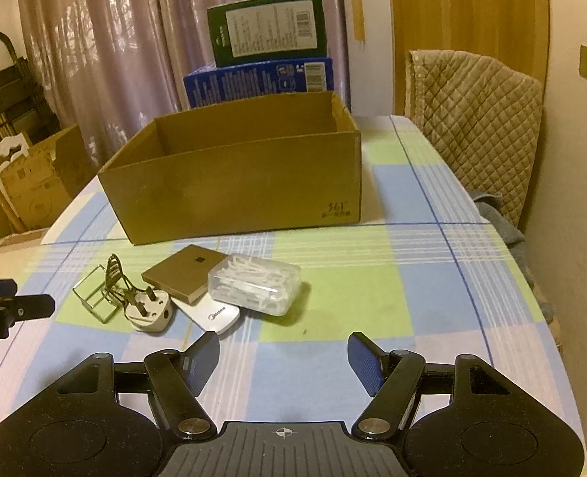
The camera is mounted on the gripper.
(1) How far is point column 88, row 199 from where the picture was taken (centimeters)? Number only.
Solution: 56.8
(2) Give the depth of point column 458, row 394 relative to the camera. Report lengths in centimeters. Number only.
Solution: 6.2
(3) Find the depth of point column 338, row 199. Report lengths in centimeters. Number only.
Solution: 37.9
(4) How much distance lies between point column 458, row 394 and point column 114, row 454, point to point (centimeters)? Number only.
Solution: 7.9
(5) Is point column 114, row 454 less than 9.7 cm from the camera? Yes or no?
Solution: yes
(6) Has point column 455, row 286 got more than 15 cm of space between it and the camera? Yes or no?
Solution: yes
